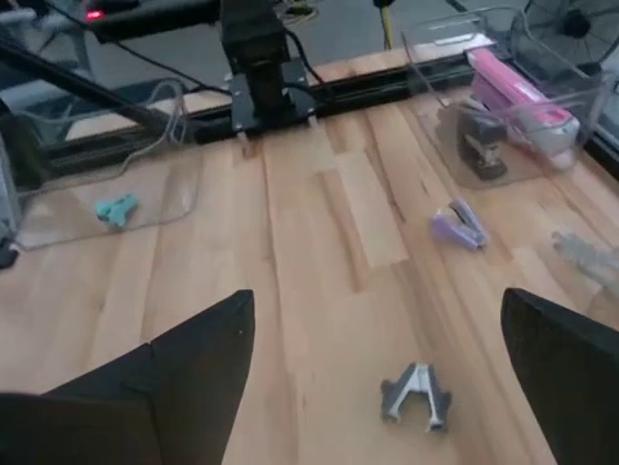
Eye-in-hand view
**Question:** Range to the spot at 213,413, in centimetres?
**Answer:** 8.1 cm

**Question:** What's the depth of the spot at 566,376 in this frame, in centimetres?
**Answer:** 7.6 cm

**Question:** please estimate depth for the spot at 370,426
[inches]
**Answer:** 12.3 in

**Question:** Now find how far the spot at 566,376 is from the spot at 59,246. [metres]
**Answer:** 0.586 m

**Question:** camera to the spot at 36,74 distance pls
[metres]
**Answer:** 0.554 m

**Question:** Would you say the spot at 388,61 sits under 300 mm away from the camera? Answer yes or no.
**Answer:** no

